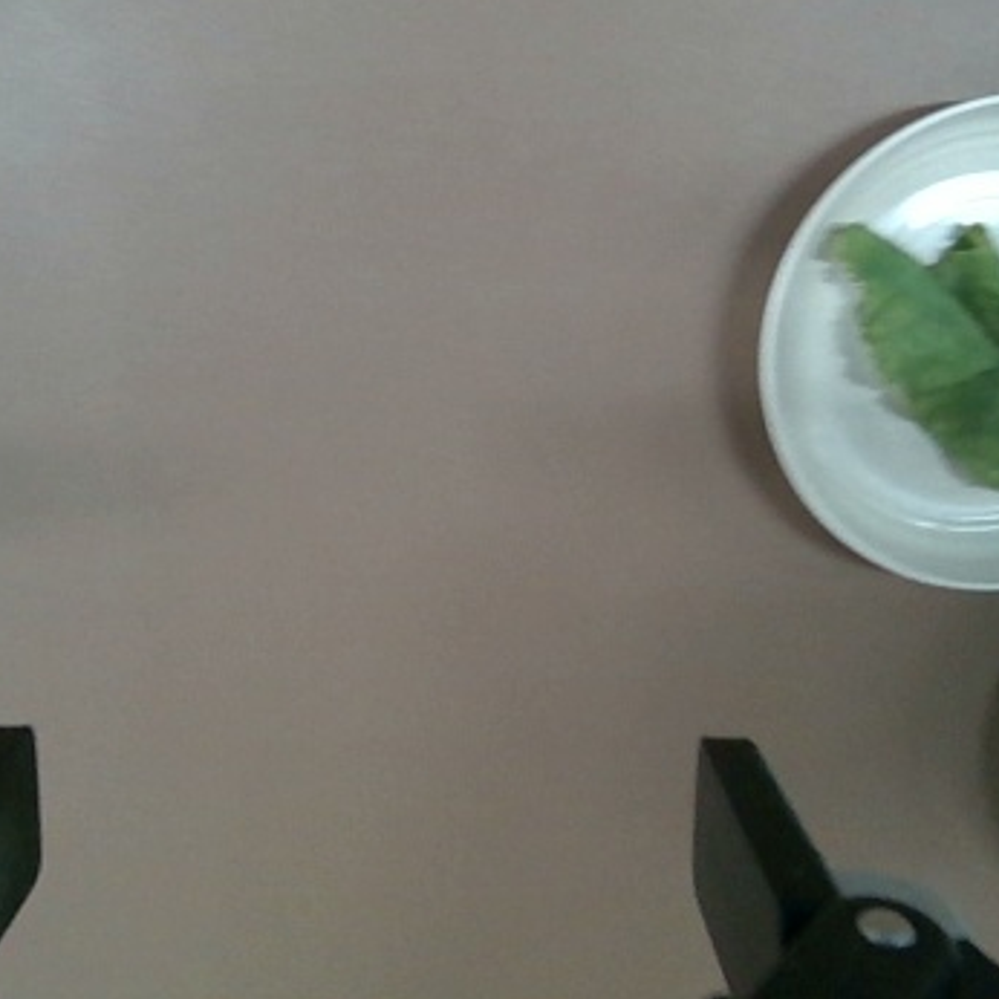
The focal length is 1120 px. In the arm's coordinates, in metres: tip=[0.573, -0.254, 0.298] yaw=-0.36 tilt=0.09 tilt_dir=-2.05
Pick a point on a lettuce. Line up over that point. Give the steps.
Lettuce: at (965, 362)
Spot straight below the gripper: (422, 388)
Error right in the image ~ 0.212 m
Error up in the image ~ 0.013 m
Image right, in the arm's axes = (cos(yaw), sin(yaw)) = (cos(-0.36), sin(-0.36)) = (0.936, -0.352)
Image up, in the arm's axes = (-sin(yaw), cos(yaw)) = (0.352, 0.936)
Move = error right * image right + error up * image up = 0.212 * (0.936, -0.352) + 0.013 * (0.352, 0.936) = (0.203, -0.062) m
Target = tip + move = (0.573, -0.254) + (0.203, -0.062) = (0.776, -0.316) m
Length of the move = sqrt(0.203**2 + (-0.062)**2) = 0.212 m
Already lined up (within 0.02 m)? 0.212 >= 0.02, so no
